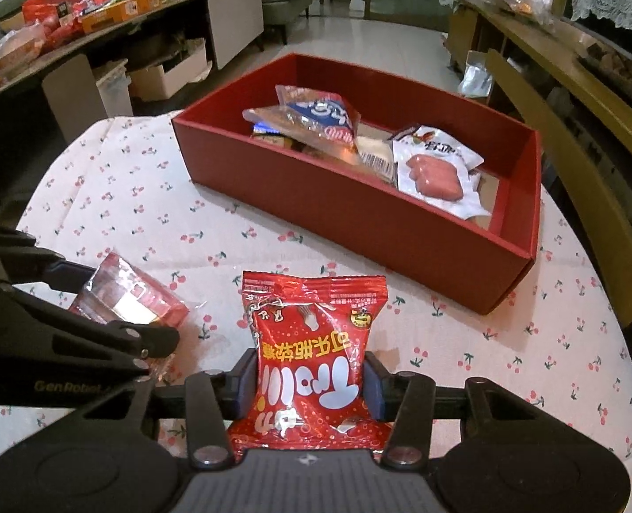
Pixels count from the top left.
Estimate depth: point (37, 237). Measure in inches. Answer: ~9.9 in
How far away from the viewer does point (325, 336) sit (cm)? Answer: ~13.8 cm
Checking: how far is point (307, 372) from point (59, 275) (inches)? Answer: ~5.9 in
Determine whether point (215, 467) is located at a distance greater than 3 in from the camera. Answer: no
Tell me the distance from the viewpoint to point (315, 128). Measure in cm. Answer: ~22.5 cm
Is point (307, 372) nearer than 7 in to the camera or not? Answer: yes
